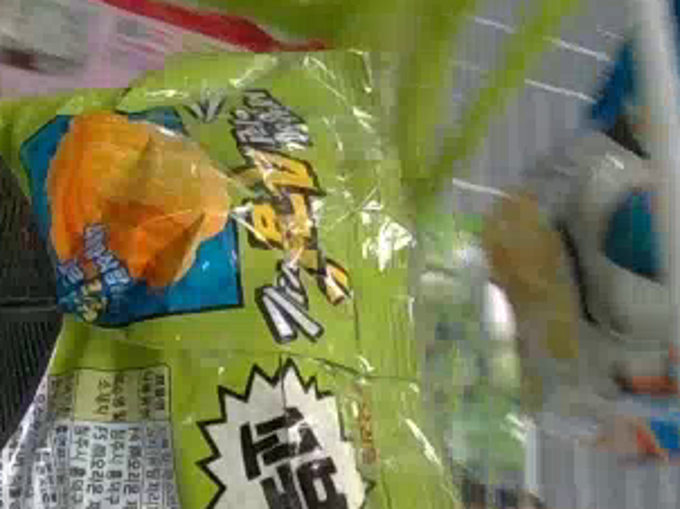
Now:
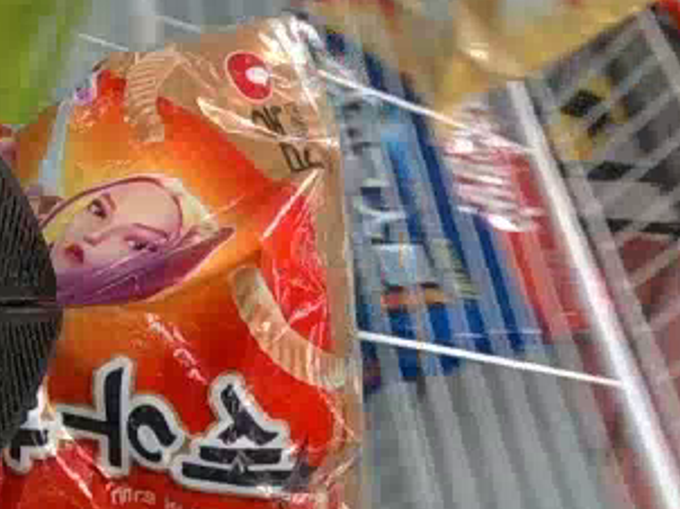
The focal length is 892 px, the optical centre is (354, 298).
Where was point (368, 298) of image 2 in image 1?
out of view
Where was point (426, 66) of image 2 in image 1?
out of view
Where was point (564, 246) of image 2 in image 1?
out of view
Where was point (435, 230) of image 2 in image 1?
out of view
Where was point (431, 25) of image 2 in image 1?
out of view
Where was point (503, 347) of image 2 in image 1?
out of view
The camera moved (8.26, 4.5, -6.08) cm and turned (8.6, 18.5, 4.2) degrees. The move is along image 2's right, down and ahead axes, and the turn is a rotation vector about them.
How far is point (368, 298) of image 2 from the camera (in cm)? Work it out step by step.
Match in image 1: out of view, so can't triangulate
Estimated depth ≈ 48.3 cm
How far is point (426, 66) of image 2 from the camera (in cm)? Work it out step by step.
Match in image 1: out of view, so can't triangulate
Estimated depth ≈ 51.5 cm
